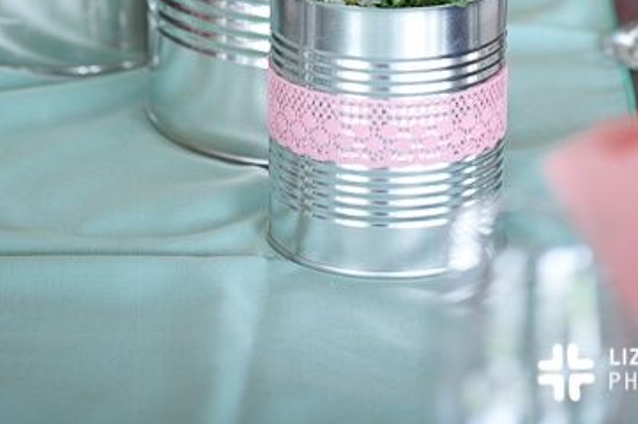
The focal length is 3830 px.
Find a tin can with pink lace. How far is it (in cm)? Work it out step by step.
Pixel: (380, 129)
Edge pixels: (338, 271), (419, 9)
Size in pixels = sqrt((419 - 338)^2 + (271 - 9)^2) = 274 px
True size ≈ 10.8 cm
Distance from the camera = focal length * true size / size in pixels = 3830 * 10.8 / 274 = 151.0 cm
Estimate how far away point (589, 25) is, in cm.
175.6
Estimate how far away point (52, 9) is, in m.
1.686
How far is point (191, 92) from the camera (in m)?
1.612
